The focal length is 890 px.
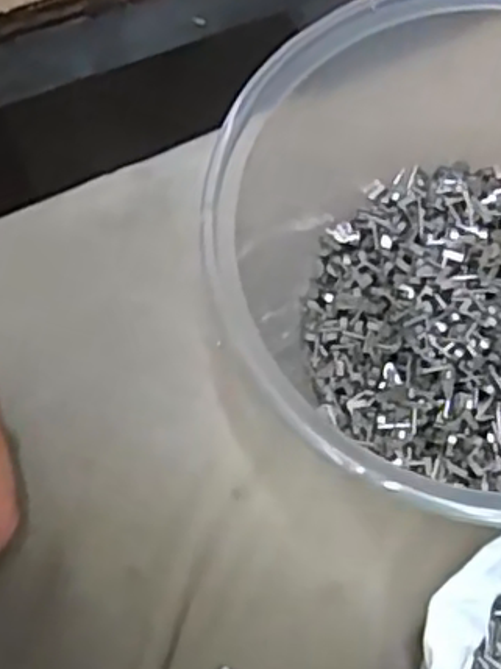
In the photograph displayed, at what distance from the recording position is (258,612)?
0.241 meters

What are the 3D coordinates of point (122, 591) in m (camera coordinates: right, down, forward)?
(-0.034, 0.070, 0.245)

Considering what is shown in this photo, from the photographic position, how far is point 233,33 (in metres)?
0.365

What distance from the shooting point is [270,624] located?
239 mm

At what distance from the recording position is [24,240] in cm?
30.3

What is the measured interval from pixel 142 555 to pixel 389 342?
0.091 metres

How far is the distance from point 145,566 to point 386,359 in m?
0.088

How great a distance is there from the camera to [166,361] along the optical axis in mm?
272

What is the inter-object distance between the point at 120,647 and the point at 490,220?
158 millimetres

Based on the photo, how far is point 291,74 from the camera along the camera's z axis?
0.226m

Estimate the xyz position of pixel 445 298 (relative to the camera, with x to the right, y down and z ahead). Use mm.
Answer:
(56, -10, 251)

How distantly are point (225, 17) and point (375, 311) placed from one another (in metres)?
0.153

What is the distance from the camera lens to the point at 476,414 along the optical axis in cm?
24.7

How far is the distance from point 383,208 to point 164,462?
0.100 m

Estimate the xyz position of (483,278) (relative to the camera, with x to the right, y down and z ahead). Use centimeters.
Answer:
(6.7, -1.6, 25.1)

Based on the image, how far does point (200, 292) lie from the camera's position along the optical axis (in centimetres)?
27.7

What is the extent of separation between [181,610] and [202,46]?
0.226 m

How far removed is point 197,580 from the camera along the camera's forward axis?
24.5cm
